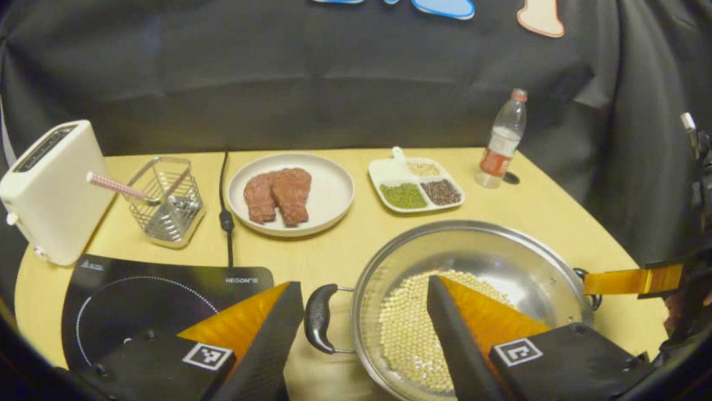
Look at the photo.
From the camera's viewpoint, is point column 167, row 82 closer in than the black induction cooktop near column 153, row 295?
No
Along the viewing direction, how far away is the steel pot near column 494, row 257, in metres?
0.322 m
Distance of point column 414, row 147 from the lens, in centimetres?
64.7 cm
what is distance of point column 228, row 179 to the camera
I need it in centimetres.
48.5 cm
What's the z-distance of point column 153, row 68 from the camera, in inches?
14.0 in
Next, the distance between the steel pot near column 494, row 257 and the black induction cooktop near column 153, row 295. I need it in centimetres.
41.5 cm
